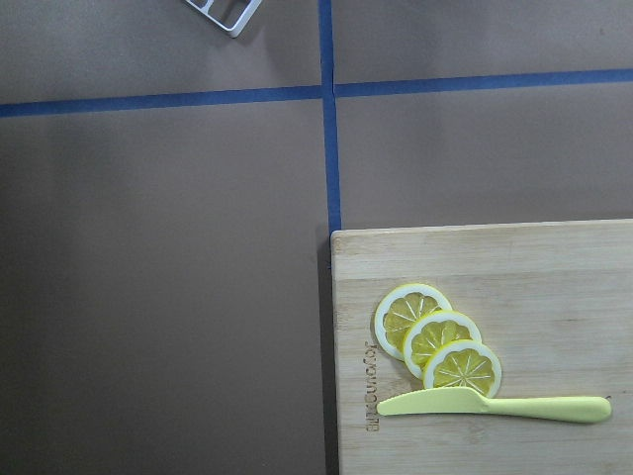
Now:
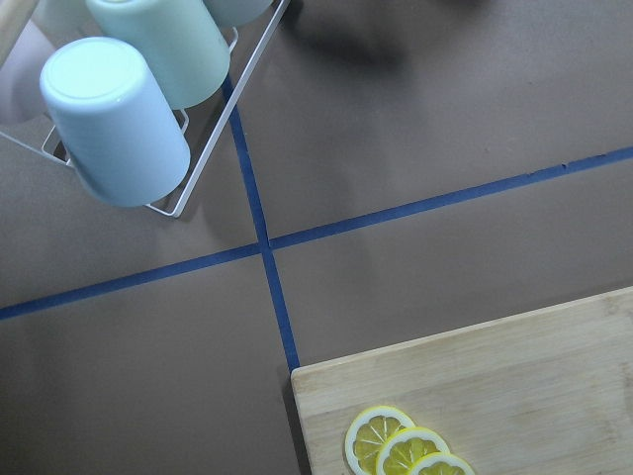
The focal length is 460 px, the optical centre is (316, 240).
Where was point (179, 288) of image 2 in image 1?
[225, 119]
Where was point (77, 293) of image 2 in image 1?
[111, 102]
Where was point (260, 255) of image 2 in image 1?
[321, 101]
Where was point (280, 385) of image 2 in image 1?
[316, 244]
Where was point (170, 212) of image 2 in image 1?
[229, 27]
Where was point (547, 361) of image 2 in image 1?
[605, 273]
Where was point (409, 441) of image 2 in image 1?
[444, 323]
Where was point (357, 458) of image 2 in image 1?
[385, 330]
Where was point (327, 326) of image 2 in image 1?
[380, 192]
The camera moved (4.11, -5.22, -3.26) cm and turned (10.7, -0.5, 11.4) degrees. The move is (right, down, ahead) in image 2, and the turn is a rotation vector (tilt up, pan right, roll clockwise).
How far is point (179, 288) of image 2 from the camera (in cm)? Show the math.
Same point in image 1: (225, 119)
Lens distortion: small
Without the rotation = (225, 119) rotated by (-10.7, 0.5, -11.4) degrees = (218, 226)
Shift in y = 226 − 288 = -62 px
Pixels from centre = 226 − 240 = -14 px
Depth = (focal length × move down − pixels from centre × move ahead) / shift = (460 × (-5.22) − (-14) × (-3.26)) / (-62) = (-2401.2 − 45.64) / (-62) = -2446.84 / (-62) = 39.5 cm
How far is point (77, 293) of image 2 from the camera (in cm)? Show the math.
Same point in image 1: (111, 102)
Lens distortion: small
Without the rotation = (111, 102) rotated by (-10.7, 0.5, -11.4) degrees = (108, 232)
Shift in y = 232 − 293 = -61 px
Pixels from centre = 232 − 240 = -8 px
Depth = (focal length × move down − pixels from centre × move ahead) / shift = (460 × (-5.22) − (-8) × (-3.26)) / (-61) = (-2401.2 − 26.08) / (-61) = -2427.28 / (-61) = 39.8 cm
